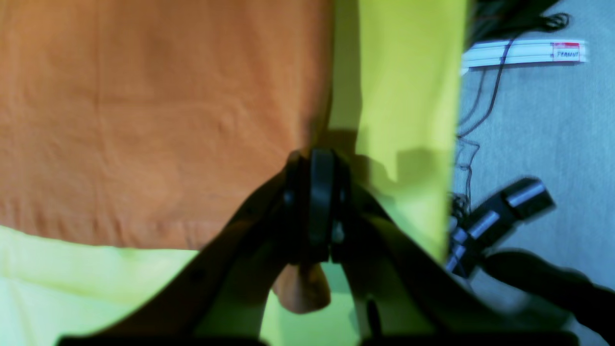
Report the depth value at the point at (303, 26). Give it in meters. Answer in a sentence. Answer: It's about 0.153 meters away.
Verify: the point at (468, 158) has smaller depth from the camera than the point at (366, 71). Reply YES or NO. Answer: NO.
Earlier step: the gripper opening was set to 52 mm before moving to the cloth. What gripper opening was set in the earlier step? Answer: The gripper opening was set to 52 mm.
So how far away from us is the white strip at (524, 52) in this picture? Give it in meters. Answer in a sentence. Answer: The camera is 0.734 meters from the white strip at (524, 52).
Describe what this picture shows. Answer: A black gripper is at the edge of a brown cloth lying on a yellow-green surface, with dark cables and a white strip-shaped object on the grey floor to the right.
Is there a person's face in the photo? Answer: No, there is no face in the photo.
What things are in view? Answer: Brown cloth, yellow-green surface, black gripper, dark cables, white strip-shaped object, grey floor.
